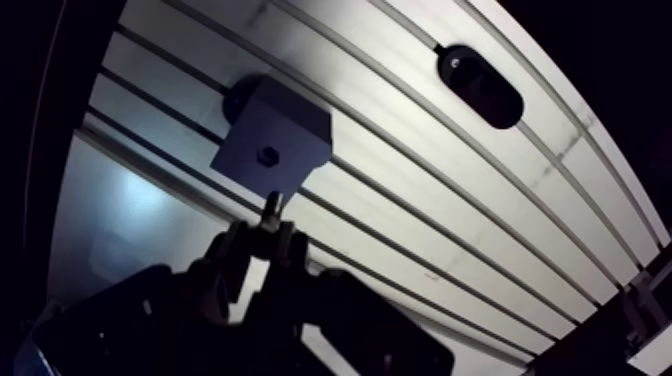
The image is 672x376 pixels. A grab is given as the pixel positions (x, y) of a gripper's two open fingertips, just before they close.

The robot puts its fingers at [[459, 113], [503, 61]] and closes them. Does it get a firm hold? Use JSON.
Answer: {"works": true}

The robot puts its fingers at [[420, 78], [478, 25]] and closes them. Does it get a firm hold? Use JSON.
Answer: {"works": false, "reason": "slips"}

